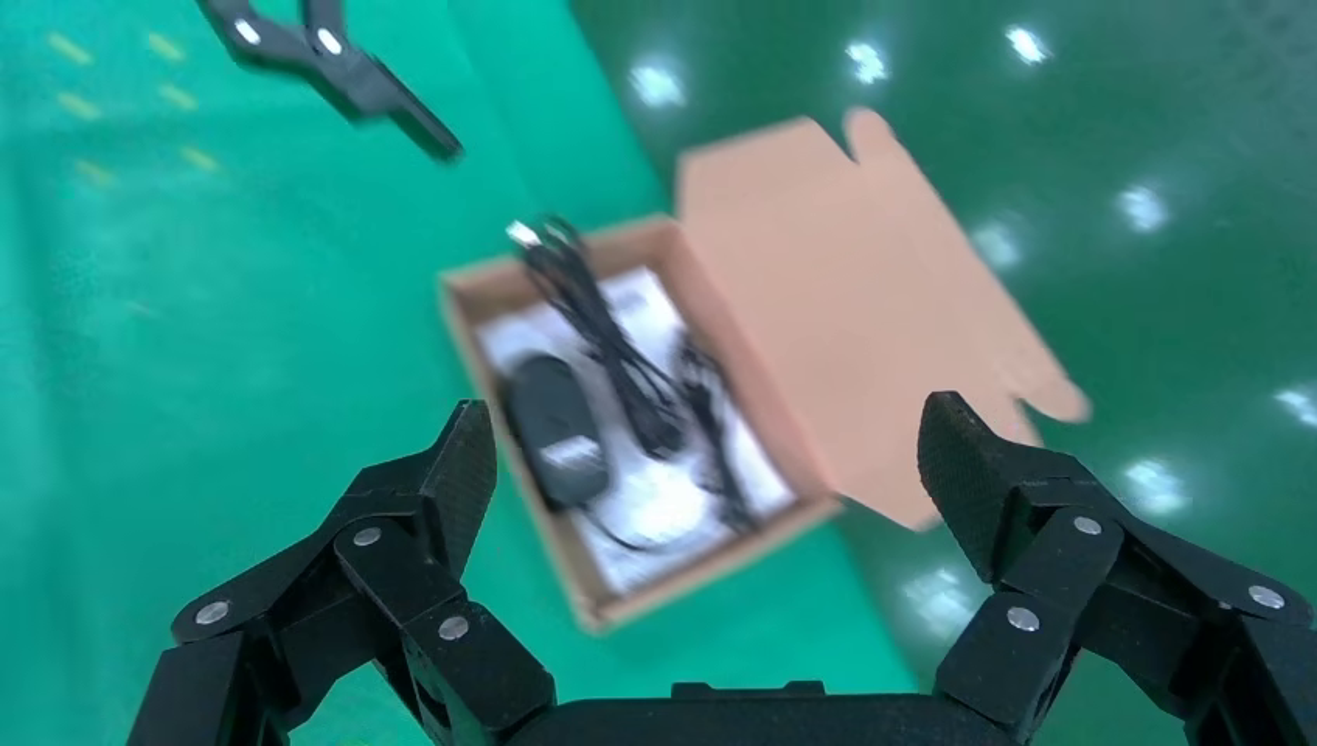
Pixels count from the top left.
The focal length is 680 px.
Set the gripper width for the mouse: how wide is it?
About 5.2 cm.
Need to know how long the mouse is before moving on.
About 10.8 cm.
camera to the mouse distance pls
About 45.6 cm.
